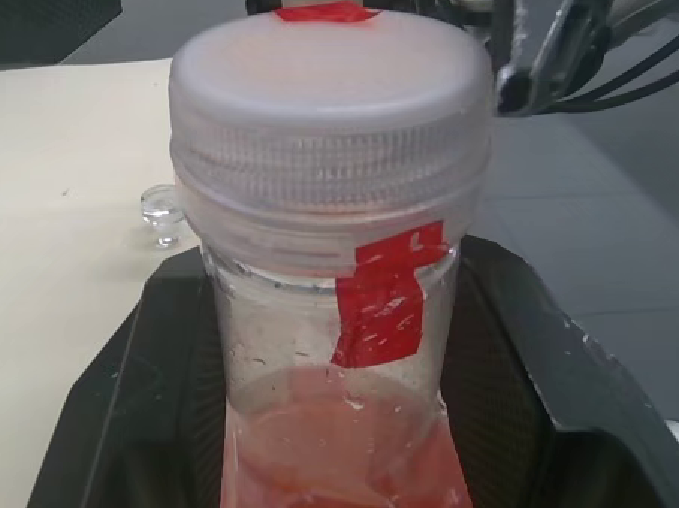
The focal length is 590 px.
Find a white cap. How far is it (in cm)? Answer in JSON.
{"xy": [326, 138], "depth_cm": 5.5}
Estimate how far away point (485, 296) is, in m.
0.068
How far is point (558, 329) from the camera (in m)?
0.063
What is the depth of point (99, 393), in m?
0.062
